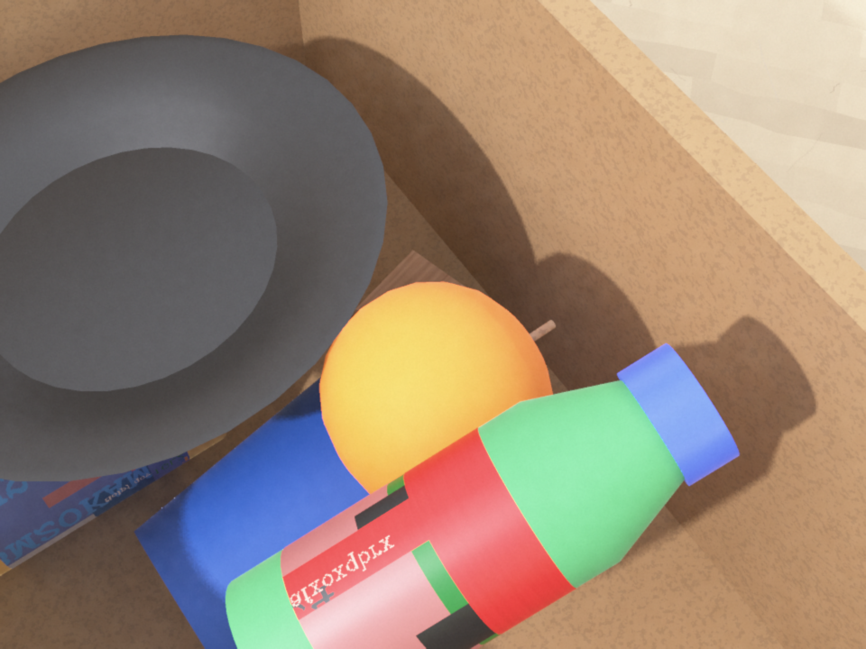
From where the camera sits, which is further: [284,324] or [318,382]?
[318,382]

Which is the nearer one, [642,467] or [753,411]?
[642,467]

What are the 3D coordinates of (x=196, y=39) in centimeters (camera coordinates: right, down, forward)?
(-7.7, -9.2, 37.7)

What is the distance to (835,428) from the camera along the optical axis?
0.297 m

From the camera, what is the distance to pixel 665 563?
16.14 inches

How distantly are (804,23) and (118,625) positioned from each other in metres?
0.391

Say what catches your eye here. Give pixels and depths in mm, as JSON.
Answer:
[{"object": "bottle", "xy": [491, 521], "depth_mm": 248}]

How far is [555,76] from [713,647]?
7.98 inches

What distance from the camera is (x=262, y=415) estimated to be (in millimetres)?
434

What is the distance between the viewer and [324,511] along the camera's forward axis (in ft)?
1.107

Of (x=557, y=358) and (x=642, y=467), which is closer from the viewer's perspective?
(x=642, y=467)

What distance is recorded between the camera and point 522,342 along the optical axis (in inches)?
11.70

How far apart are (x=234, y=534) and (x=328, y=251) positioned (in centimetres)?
8.6

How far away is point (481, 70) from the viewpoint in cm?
36.1

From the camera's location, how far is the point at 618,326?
374 mm

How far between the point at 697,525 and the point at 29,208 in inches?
9.68

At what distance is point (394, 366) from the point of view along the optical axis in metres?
0.285

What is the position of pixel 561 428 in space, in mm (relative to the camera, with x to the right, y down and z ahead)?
(28, 23, 253)
